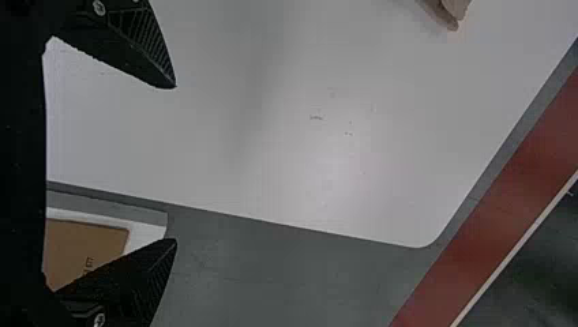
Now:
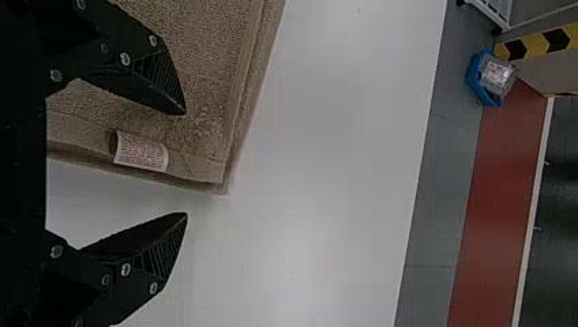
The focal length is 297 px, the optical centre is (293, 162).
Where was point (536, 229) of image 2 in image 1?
[568, 195]
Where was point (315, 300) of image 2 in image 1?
[455, 129]
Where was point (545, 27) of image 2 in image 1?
out of view
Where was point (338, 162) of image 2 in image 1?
[511, 37]
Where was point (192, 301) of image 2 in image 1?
[403, 96]
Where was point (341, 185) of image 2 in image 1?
[504, 56]
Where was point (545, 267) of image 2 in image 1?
[557, 229]
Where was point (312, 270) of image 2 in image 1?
[462, 108]
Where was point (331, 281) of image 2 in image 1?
[468, 121]
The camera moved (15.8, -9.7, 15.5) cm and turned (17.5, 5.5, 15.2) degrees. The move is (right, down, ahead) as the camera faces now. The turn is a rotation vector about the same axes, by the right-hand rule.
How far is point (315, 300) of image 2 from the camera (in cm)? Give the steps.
Match in image 1: (455, 129)
Lens distortion: small
With the camera's turn undone = (455, 129) rotated by (-17.5, -5.5, -15.2) degrees = (417, 183)
Disparity in y = 183 - 300 = -117 px
Pixels from centre = 183 - 162 = 21 px
Depth = (focal length * move down - pixels from centre * move ahead) / disparity = (297 * (-9.7) - 21 * 15.5) / (-117) = (-2880.9 - 325.5) / (-117) = -3206.4 / (-117) = 27.4 cm
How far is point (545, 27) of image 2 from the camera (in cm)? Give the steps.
Match in image 1: out of view, so can't triangulate
Depth: about 161.7 cm
